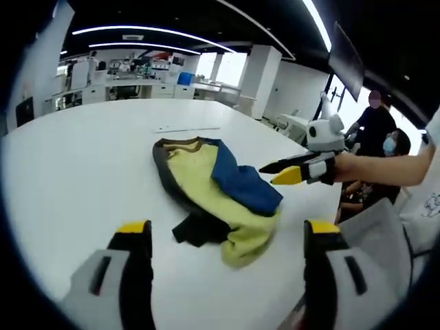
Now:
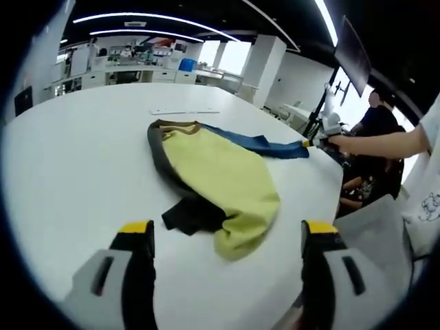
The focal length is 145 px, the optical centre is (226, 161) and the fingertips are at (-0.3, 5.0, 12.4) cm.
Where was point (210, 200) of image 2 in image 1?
[215, 215]
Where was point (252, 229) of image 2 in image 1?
[255, 239]
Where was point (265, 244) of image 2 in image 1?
[267, 252]
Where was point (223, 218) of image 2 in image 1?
[227, 231]
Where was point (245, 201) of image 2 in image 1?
[247, 215]
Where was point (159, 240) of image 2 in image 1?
[170, 252]
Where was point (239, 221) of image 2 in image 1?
[243, 233]
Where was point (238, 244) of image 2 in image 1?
[242, 253]
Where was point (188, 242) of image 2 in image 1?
[196, 253]
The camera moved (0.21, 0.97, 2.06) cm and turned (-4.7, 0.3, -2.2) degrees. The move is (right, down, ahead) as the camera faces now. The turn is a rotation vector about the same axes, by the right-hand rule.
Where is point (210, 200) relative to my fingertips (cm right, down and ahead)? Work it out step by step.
In image 1: (215, 215)
Lens distortion: small
With the camera's turn undone = (215, 215) rotated by (4.7, -0.3, 2.2) degrees = (213, 201)
Parallax in x = 213 - 210 = 3 px, too small to triangulate
Estimated depth: about 18.7 cm
Right of the camera: about -2.1 cm
Down from the camera: about 5.2 cm
From the fingertips = (right, down, depth) - fingertips = (-2.1, 5.2, 18.7) - (-0.3, 5.0, 12.4) = (-1.8, 0.2, 6.3) cm
Would the fingertips close on that exact spot? no
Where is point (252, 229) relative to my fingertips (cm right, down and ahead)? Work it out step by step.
In image 1: (255, 239)
Lens distortion: too large to triangulate
Estimated depth: about 17.4 cm
Right of the camera: about 3.4 cm
Down from the camera: about 9.1 cm
From the fingertips = (right, down, depth) - fingertips = (3.4, 9.1, 17.4) - (-0.3, 5.0, 12.4) = (3.7, 4.1, 5.0) cm
Would the fingertips close on that exact spot? no
